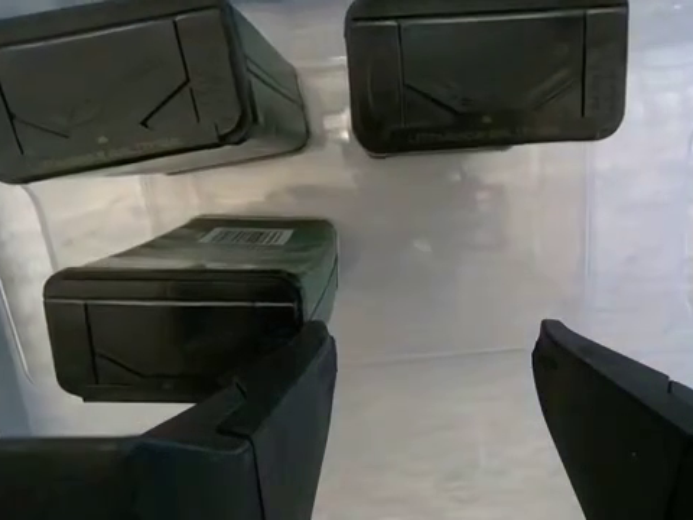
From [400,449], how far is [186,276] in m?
0.146

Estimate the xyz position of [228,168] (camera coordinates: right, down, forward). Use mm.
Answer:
(-45, -36, 187)

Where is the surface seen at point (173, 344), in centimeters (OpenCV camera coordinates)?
(-3.9, 1.9, 11.0)

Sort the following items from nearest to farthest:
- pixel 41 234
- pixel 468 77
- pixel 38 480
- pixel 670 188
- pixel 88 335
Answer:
pixel 38 480 → pixel 468 77 → pixel 88 335 → pixel 670 188 → pixel 41 234

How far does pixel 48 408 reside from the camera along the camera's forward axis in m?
0.217

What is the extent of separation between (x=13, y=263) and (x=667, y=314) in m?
0.275

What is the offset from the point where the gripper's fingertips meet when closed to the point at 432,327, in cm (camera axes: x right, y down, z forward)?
(1.7, 0.8, 8.9)

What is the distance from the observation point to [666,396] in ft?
0.209

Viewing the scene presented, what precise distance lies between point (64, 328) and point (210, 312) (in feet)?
0.112

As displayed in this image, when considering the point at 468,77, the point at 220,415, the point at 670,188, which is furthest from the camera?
the point at 670,188

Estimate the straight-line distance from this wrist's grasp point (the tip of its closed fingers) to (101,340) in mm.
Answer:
76

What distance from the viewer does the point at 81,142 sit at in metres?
0.096

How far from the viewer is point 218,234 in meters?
0.159

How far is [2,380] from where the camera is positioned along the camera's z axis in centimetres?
21.5

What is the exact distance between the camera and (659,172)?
176mm

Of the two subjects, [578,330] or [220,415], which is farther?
[578,330]

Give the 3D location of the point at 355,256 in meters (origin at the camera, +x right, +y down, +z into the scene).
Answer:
(0.004, -0.001, 0.192)

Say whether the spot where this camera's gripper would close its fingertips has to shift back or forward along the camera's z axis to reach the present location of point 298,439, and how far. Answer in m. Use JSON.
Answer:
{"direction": "back", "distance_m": 0.031}

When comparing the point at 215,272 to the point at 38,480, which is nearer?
the point at 38,480

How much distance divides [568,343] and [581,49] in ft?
0.190

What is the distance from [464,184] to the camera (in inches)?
7.19

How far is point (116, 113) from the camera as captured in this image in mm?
94

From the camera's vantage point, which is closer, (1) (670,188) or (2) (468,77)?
(2) (468,77)

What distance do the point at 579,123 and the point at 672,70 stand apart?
11.6cm

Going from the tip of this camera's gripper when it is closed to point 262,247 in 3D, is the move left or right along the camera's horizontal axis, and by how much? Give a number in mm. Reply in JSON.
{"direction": "left", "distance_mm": 45}

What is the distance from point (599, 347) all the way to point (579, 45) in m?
0.059

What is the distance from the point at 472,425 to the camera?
208 millimetres
